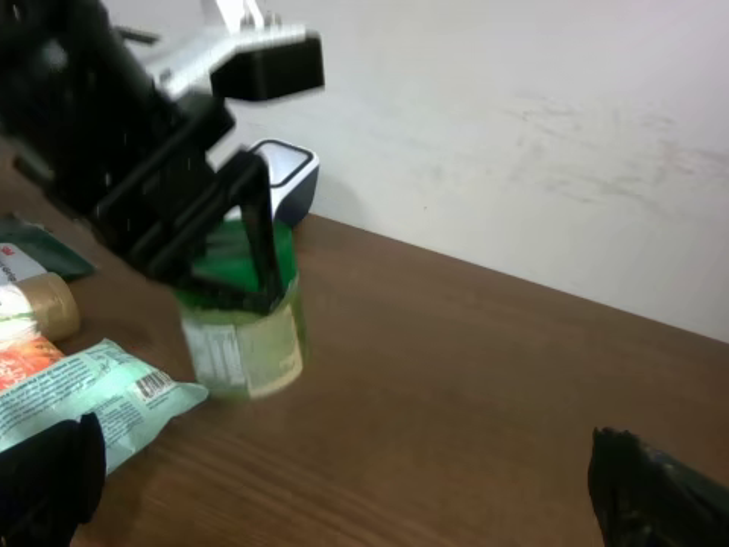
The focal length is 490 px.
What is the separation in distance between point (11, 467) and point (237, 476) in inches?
9.16

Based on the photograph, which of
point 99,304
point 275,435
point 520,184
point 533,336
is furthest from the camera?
point 520,184

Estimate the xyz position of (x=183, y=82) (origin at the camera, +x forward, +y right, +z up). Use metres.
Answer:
(0.199, -0.075, 0.079)

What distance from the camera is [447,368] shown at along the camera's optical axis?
427mm

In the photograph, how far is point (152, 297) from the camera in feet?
1.375

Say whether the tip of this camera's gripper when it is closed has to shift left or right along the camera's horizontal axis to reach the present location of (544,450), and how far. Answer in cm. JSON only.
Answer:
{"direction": "right", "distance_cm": 13.6}

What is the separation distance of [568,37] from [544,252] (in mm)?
237

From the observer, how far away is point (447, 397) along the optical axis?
15.44 inches

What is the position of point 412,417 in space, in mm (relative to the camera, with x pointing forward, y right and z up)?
(363, 35, -105)

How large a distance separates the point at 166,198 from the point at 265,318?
0.086 metres

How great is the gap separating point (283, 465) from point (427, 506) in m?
0.090

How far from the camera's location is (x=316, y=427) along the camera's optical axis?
0.333 metres

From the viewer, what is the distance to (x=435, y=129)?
0.577 meters

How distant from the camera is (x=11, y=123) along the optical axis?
0.159 metres

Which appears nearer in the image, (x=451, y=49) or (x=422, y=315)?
(x=422, y=315)

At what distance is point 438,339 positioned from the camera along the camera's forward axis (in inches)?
18.18

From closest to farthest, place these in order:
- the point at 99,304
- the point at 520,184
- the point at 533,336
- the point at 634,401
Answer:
the point at 99,304, the point at 634,401, the point at 533,336, the point at 520,184

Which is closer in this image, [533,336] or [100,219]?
[100,219]

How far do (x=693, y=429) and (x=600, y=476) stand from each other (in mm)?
421

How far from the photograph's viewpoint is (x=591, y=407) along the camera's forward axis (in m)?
0.424

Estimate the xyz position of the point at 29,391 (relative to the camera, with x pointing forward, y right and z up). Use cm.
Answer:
(24.9, -17.7, -6.2)

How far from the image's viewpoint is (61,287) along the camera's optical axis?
33.1 cm

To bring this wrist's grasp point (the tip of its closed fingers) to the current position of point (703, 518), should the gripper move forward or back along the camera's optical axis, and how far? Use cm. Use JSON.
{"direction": "back", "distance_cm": 2.7}

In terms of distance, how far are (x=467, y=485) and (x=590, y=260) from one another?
1.227 feet

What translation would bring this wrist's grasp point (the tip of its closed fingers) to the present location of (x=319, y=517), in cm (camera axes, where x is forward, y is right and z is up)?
(18.0, -2.0, -10.2)

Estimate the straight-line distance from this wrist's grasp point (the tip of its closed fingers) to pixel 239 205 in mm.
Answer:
134
